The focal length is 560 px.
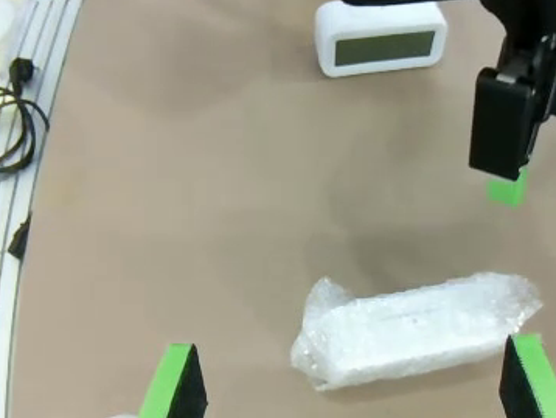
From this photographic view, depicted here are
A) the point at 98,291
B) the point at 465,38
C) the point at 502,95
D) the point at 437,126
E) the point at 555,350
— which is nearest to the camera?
the point at 502,95

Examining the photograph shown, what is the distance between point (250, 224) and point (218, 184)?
0.180 ft

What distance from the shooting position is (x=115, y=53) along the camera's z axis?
0.639m

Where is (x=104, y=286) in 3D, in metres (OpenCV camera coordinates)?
(-0.162, 0.072, 0.509)

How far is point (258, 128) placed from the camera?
580 mm

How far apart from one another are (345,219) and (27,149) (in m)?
0.477

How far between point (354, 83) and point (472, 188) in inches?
6.83

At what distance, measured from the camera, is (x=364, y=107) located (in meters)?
0.586

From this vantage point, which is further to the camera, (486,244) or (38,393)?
(486,244)

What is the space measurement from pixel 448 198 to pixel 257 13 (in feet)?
1.053

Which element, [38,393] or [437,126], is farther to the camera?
[437,126]

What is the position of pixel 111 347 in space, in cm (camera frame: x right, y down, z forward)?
(-15.0, 12.2, 48.3)

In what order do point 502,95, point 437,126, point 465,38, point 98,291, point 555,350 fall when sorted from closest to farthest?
point 502,95
point 555,350
point 98,291
point 437,126
point 465,38

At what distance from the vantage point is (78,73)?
0.628m

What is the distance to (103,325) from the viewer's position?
0.492 m

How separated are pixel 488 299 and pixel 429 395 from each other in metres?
0.105

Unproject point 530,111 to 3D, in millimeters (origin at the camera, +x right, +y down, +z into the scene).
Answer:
(121, -47, 251)

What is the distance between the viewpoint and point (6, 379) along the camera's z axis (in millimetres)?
604

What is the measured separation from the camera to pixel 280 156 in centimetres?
56.3

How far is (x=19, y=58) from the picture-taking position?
2.559 ft

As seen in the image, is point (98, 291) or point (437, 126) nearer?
point (98, 291)

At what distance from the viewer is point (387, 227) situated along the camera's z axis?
52.2cm

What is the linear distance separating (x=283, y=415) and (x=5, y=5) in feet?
2.600
